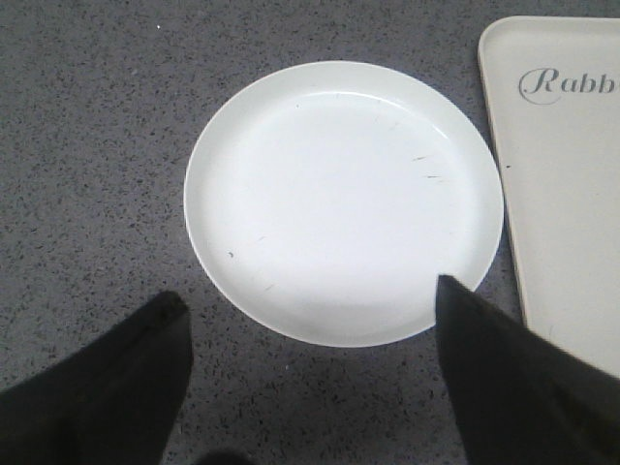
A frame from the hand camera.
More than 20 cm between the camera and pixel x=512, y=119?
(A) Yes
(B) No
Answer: A
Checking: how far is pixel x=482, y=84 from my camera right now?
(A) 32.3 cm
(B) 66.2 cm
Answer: A
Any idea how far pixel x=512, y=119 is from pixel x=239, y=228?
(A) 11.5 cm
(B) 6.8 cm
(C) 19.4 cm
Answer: C
